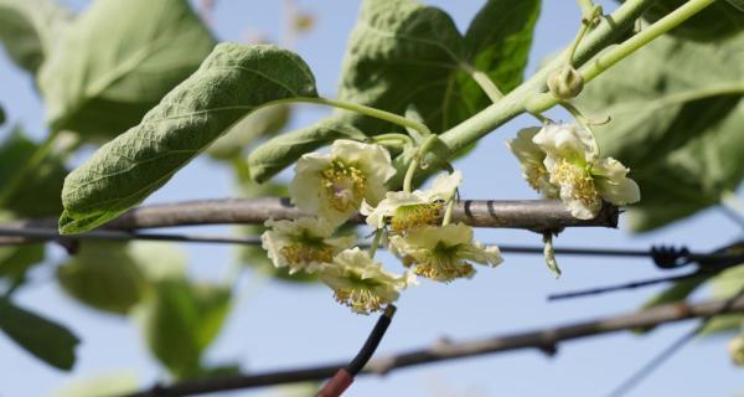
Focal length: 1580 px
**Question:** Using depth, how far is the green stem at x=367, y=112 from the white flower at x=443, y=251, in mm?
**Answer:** ~77mm

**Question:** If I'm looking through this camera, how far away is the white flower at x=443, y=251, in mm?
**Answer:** ~631mm

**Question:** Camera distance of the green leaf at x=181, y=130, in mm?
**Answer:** ~618mm

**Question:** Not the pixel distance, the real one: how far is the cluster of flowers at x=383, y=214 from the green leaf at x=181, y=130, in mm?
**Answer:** ~86mm

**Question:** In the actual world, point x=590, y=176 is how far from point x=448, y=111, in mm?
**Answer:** ~177mm

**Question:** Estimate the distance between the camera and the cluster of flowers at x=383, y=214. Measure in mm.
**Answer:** ~629mm

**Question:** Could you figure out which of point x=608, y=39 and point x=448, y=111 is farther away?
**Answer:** Point x=448, y=111

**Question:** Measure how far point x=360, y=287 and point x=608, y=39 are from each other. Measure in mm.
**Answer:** ~143mm

